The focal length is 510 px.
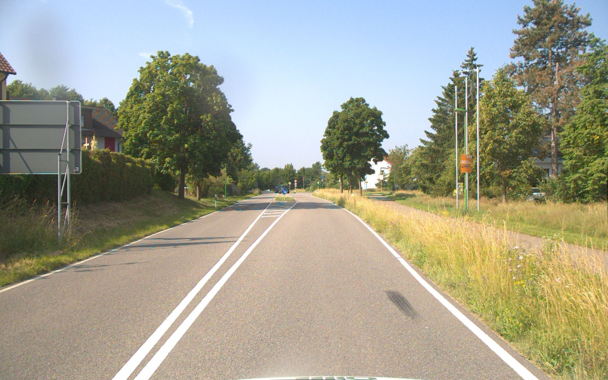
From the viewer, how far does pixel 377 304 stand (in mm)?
6761

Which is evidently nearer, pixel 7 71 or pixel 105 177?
pixel 105 177

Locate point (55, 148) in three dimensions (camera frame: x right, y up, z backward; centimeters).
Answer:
(-643, 93, -1299)

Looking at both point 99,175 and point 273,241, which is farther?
point 99,175

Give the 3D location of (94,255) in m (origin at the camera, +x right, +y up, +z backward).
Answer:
(-5.06, -1.55, -12.08)

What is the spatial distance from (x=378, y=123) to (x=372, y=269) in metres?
43.9

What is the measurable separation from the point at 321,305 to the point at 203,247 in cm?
710

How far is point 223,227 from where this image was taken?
19.5m

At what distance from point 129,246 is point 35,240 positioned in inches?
92.7

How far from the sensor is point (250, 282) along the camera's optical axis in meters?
8.17

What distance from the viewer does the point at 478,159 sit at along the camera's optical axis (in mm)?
33737

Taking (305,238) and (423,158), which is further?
(423,158)

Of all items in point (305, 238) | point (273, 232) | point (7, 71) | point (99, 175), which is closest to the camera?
point (305, 238)

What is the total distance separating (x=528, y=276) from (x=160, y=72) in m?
31.5

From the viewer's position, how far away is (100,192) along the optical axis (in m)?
22.0

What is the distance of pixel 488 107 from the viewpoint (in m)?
32.2

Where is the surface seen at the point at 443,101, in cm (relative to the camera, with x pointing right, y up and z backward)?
(1731, 1055, -6593)

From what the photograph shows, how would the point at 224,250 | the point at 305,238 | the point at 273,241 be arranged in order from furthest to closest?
the point at 305,238
the point at 273,241
the point at 224,250

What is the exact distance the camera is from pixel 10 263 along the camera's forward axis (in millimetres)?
10793

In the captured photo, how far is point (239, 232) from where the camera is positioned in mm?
17243

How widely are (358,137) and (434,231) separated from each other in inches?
1639

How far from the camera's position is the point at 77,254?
11593 millimetres

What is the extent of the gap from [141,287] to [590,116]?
90.2 ft
